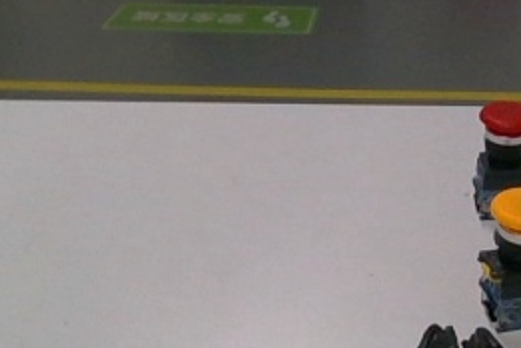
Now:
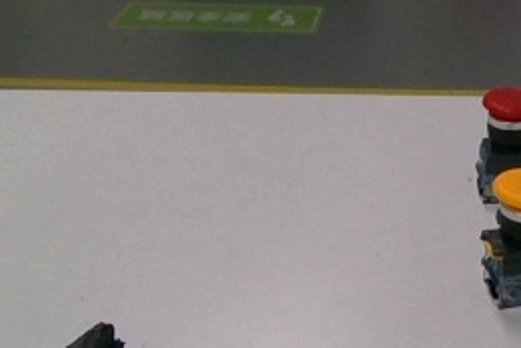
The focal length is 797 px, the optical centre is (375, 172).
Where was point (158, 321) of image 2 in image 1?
[145, 346]
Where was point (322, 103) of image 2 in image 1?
[315, 113]
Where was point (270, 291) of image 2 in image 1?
[261, 313]
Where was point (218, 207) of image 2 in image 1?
[208, 224]
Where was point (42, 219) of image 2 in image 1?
[27, 237]
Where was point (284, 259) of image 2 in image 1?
[275, 279]
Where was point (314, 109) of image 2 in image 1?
[307, 119]
